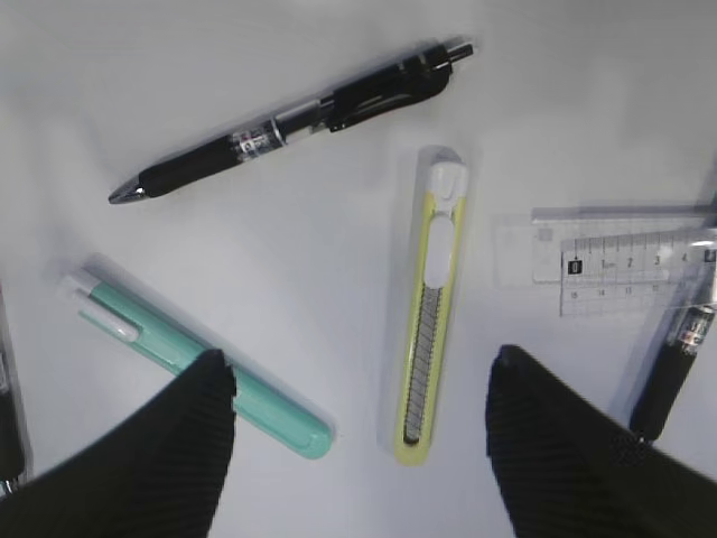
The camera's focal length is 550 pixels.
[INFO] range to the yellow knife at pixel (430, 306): 22 cm.
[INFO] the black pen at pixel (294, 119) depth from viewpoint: 20 cm.
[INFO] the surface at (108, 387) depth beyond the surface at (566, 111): 4 cm.
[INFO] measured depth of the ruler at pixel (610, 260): 20 cm.
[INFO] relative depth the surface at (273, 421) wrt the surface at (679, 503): 17 cm.
